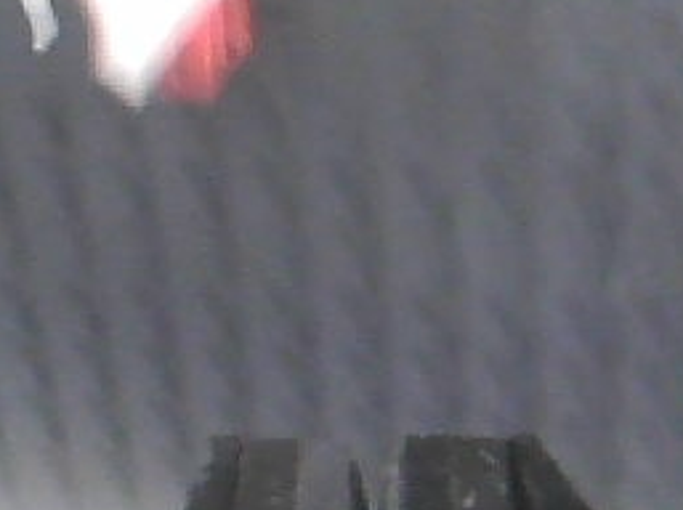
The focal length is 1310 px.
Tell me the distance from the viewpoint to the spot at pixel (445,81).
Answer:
247 mm
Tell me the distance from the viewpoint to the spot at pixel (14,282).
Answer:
293 mm
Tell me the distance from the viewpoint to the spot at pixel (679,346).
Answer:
263 mm
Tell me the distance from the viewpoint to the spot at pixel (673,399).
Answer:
269 mm
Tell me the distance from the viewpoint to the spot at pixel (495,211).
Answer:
258 mm
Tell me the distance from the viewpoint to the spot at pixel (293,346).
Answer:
284 mm
